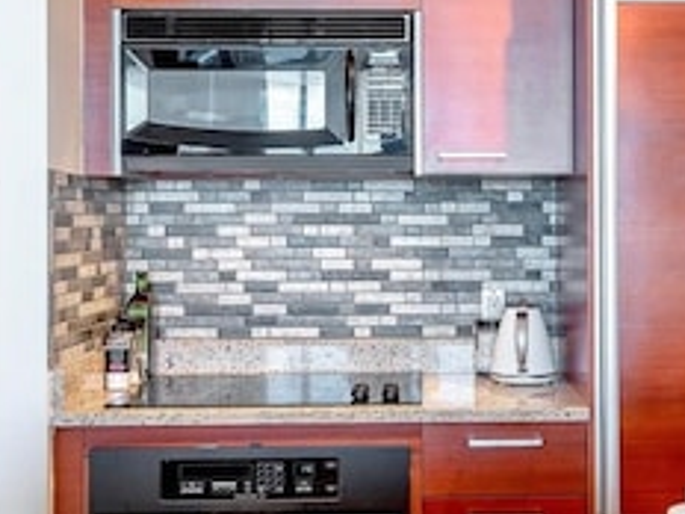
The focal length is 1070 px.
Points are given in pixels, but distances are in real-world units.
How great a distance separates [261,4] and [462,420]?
3.78ft

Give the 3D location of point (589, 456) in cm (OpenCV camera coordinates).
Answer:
(57, 46, 244)

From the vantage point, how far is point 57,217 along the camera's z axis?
8.65ft

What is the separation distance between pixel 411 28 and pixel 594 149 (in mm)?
594

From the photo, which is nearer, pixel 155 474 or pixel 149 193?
pixel 155 474

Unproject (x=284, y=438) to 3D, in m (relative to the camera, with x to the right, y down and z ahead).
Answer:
(-0.13, 0.42, 2.48)

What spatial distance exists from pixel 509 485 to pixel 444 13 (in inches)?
46.7

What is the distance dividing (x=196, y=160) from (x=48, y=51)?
1.44ft

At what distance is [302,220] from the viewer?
311cm

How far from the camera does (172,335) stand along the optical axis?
3.12 metres

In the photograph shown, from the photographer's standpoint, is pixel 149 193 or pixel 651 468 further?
pixel 149 193

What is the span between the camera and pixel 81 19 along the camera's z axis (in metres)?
2.78

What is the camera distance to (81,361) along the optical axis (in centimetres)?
278

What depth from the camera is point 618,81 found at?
7.97ft

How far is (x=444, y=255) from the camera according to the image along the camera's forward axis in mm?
3076

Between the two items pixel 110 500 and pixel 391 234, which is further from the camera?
pixel 391 234

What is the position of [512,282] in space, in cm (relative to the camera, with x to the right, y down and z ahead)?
(49, 7, 306)

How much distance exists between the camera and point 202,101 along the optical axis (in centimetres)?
277

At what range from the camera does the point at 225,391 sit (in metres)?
2.80

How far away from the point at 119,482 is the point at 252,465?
31 centimetres

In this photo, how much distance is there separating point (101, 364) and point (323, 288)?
0.64 metres
